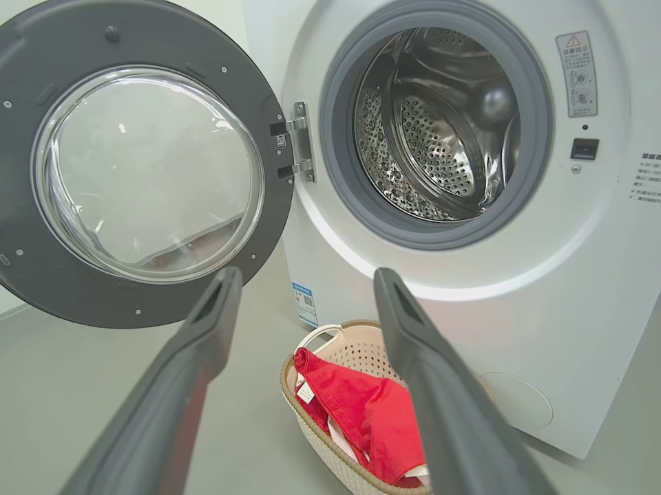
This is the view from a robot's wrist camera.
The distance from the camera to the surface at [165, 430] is 5.5 cm.
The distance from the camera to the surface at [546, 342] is 43.9 cm.
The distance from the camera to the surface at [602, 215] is 35.4 cm.
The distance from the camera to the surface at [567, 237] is 39.0 cm.
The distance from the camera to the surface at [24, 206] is 33.7 cm.
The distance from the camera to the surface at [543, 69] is 35.7 cm.
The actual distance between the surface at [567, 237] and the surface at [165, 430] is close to 44.2 cm.
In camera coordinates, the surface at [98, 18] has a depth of 34.8 cm.
